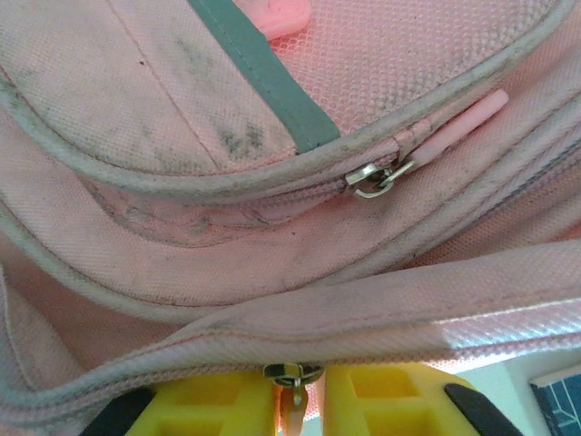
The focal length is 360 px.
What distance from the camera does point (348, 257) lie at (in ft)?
0.282

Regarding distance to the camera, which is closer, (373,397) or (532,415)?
(373,397)

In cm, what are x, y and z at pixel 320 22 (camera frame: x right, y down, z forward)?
(0.7, -4.7, 8.5)

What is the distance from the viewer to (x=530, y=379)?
0.164m

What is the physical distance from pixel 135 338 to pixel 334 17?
96mm

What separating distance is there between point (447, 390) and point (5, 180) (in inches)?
4.33

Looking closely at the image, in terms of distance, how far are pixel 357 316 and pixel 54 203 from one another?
0.259ft

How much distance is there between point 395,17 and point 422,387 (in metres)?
0.079

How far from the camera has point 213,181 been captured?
7.5 centimetres

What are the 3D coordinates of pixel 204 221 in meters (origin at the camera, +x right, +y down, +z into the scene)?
(-0.021, 0.001, 0.087)

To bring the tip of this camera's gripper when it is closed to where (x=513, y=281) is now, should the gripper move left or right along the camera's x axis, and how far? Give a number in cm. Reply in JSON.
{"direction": "right", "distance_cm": 3.5}

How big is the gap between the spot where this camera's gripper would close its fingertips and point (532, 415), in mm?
138

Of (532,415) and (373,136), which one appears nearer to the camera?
(373,136)

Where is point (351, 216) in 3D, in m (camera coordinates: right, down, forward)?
(0.015, 0.000, 0.090)

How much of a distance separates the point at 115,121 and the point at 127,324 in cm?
5.2

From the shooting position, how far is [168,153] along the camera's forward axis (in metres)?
0.076

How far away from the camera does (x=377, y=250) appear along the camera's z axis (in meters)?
0.087

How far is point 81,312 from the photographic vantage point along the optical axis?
9.5cm

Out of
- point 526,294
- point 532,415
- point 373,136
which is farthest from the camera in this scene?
point 532,415

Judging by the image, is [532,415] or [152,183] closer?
[152,183]

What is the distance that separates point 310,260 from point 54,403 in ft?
0.194

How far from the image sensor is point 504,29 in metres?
0.079

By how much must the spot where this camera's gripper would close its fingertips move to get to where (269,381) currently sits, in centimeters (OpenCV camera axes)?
(-0.6, -0.4, -2.6)

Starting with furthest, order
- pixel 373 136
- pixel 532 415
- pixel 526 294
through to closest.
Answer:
pixel 532 415 → pixel 373 136 → pixel 526 294

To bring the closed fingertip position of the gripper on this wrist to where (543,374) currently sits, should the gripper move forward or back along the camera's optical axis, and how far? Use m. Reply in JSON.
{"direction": "forward", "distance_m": 0.071}

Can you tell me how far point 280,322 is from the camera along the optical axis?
64 millimetres

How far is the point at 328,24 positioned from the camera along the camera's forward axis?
85mm
